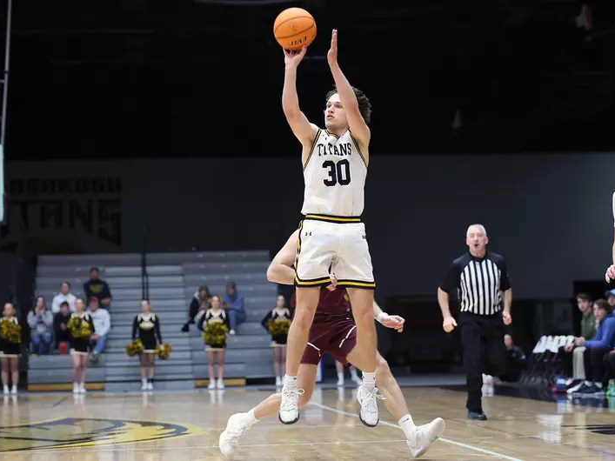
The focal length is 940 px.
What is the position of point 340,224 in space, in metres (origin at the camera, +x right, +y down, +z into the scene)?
(0.19, -0.03, 5.29)

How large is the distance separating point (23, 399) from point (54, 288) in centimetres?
775

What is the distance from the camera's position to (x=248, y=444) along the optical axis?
6.76m

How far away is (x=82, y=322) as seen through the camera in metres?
17.4

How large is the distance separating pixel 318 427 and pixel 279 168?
709 inches

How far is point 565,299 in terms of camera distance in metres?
21.1

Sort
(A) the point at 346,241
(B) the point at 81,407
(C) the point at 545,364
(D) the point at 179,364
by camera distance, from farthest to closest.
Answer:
(D) the point at 179,364, (C) the point at 545,364, (B) the point at 81,407, (A) the point at 346,241

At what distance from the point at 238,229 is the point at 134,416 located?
15.7m

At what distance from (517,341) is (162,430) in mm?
14428

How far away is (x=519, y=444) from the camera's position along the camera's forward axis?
6.48 meters

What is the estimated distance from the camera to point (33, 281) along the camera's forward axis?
76.3ft

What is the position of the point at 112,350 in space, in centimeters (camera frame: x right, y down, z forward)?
(-414, 254, 2020)

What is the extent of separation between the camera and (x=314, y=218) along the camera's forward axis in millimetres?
5318

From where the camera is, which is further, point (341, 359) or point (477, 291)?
point (477, 291)

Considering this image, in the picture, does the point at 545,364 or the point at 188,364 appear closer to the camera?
the point at 545,364

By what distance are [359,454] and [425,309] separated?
17814 mm

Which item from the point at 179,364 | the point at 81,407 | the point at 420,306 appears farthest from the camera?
the point at 420,306

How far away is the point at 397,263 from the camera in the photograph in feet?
83.8

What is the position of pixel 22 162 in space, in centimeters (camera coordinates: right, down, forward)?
(-759, -182, 2540)

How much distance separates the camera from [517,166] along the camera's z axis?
1024 inches

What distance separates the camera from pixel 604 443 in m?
6.38

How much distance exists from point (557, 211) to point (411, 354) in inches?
245

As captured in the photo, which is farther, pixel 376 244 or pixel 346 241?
pixel 376 244
